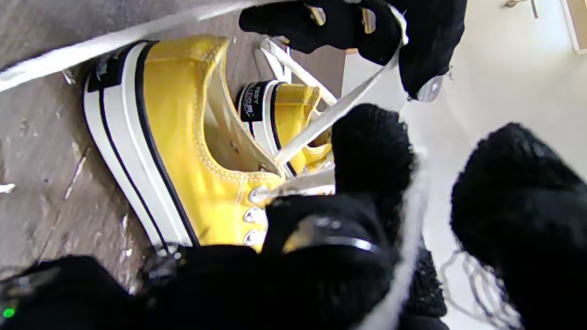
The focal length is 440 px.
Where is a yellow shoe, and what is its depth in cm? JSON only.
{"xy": [196, 173], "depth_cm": 21.6}
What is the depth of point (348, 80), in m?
0.786
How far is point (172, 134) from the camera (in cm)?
20.4
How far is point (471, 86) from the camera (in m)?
0.658
